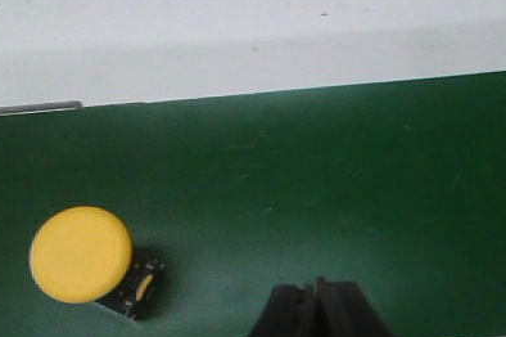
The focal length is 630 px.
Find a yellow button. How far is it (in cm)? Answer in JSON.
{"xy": [81, 248], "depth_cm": 26.3}
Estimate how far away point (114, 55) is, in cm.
42.7
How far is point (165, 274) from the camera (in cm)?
31.7
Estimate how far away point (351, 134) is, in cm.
34.6
